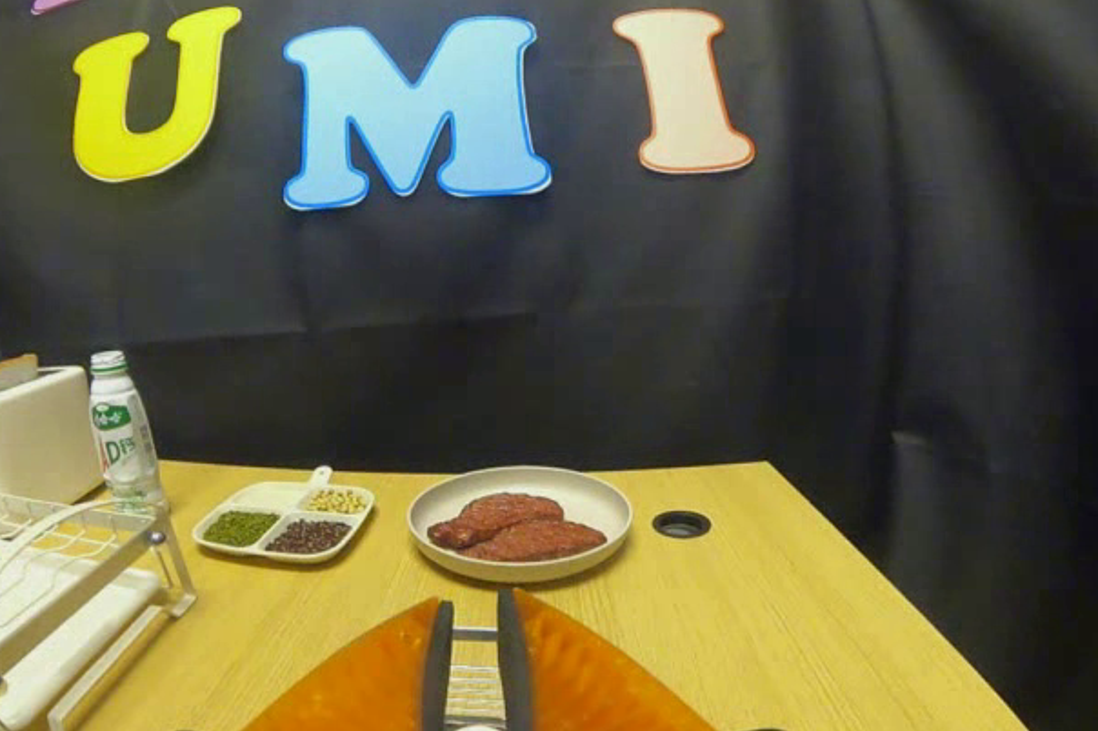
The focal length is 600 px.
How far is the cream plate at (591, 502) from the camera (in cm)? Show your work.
Actual size ≈ 20.1 cm
Edge pixels: (409, 525), (629, 525)
Size in the image = 629 − 409 = 220 px
Depth = focal length × actual size ÷ size in the image = 600 × 20.1 ÷ 220 = 54.8 cm
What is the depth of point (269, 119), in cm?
73.6
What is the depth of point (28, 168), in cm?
73.0
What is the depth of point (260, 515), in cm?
54.5
